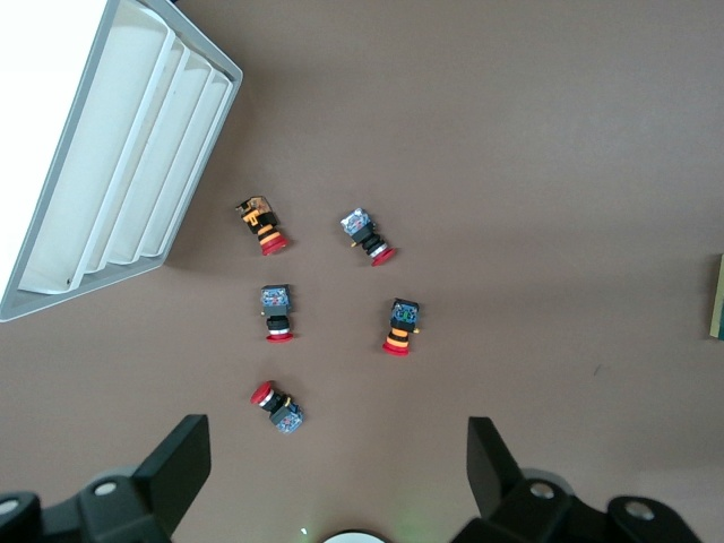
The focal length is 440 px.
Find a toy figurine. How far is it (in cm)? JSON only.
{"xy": [358, 225], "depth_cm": 58.3}
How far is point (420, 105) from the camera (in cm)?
57.5
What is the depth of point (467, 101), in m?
0.574
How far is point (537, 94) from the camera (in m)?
0.573
